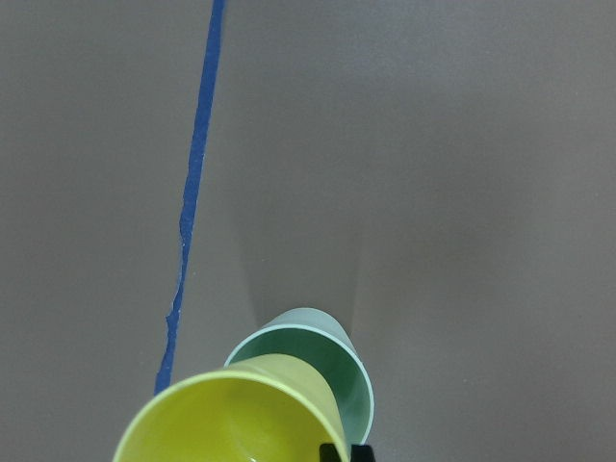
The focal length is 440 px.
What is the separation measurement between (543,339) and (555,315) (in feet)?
0.058

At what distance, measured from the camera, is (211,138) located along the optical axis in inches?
11.55

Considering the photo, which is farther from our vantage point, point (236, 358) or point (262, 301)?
point (262, 301)

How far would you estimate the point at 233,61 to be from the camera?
0.290 m

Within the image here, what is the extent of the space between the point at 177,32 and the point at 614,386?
1.208 feet

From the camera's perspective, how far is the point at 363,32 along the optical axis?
0.284 metres

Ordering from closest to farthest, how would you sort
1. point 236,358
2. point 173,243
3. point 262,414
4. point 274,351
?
point 262,414 → point 236,358 → point 274,351 → point 173,243

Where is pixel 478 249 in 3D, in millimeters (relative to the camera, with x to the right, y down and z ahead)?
(111, 13, 288)

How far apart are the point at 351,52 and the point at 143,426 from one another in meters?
0.240

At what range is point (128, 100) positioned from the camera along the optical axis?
29.5 centimetres

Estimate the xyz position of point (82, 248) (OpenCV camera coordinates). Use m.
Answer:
(-0.154, 0.013, 0.303)

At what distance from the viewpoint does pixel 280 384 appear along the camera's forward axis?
0.535ft

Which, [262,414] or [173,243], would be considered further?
[173,243]

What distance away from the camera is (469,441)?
296 mm

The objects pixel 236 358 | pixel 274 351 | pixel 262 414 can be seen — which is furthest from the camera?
pixel 274 351

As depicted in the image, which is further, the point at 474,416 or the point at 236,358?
the point at 474,416

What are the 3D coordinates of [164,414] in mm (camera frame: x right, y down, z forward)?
(-55, 70, 168)

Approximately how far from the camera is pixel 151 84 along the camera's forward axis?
0.963 feet

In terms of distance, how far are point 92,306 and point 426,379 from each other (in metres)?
0.232

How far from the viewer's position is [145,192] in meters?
0.298

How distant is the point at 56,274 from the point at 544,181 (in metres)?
0.331

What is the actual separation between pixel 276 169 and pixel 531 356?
8.16 inches

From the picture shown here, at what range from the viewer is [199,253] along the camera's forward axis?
298 millimetres
